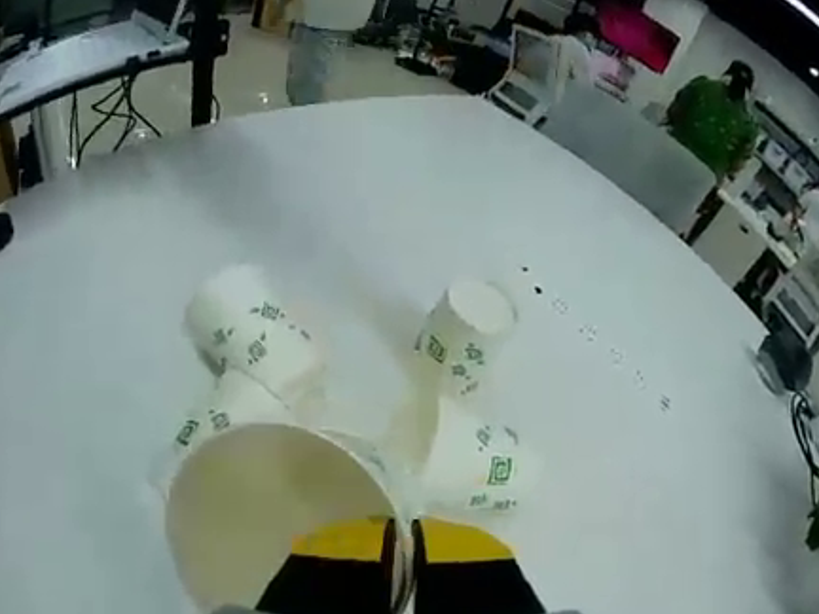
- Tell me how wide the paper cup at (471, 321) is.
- 5.6 cm.
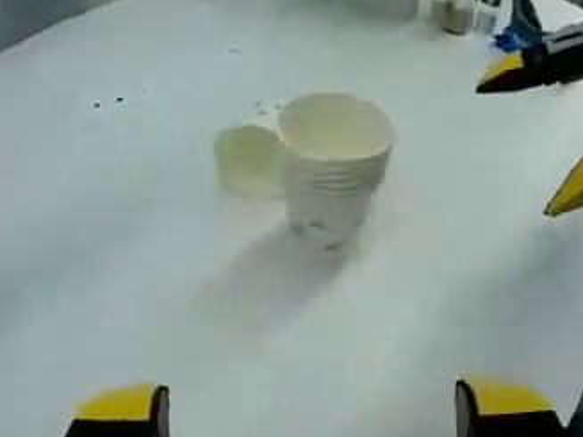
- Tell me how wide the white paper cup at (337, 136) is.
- 6.5 cm.
